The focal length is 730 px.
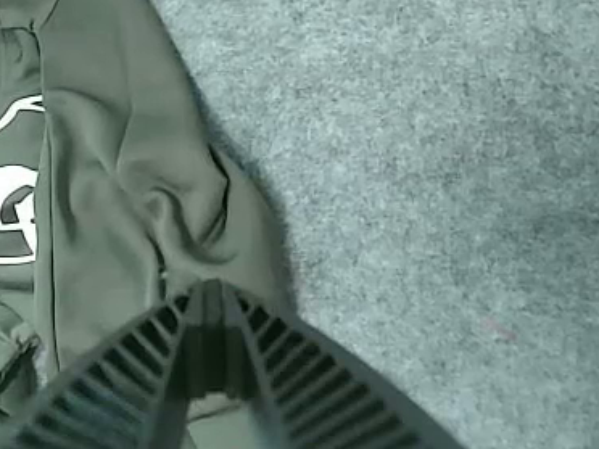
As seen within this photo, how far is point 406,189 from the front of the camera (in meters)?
0.308

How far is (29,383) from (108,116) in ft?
0.409

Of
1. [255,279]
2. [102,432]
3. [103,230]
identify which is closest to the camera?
[102,432]

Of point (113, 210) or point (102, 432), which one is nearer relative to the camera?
point (102, 432)

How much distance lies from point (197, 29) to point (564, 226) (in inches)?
7.39

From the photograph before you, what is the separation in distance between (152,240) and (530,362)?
0.533ft

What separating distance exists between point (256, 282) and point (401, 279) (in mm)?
59

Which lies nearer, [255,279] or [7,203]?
[255,279]

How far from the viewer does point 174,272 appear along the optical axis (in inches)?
12.14

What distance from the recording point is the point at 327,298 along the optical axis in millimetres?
305

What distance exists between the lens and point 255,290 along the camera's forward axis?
0.292 metres

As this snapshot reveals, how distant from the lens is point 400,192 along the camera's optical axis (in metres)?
0.308

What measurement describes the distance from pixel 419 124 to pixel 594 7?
0.087m

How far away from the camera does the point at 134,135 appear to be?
32.4 centimetres

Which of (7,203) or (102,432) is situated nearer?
(102,432)

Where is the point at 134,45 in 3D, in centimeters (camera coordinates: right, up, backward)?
(-8.0, 8.7, -34.5)

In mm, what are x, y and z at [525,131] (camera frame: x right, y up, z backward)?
(93, 39, -303)

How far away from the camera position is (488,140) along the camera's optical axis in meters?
0.305

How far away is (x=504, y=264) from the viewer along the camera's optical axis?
294 millimetres

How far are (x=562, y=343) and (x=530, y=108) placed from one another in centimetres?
9.5

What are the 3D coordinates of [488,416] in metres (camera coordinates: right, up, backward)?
(0.071, -0.072, -0.284)

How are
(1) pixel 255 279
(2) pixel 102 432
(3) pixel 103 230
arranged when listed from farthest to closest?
(3) pixel 103 230, (1) pixel 255 279, (2) pixel 102 432

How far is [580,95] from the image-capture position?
30.1 centimetres
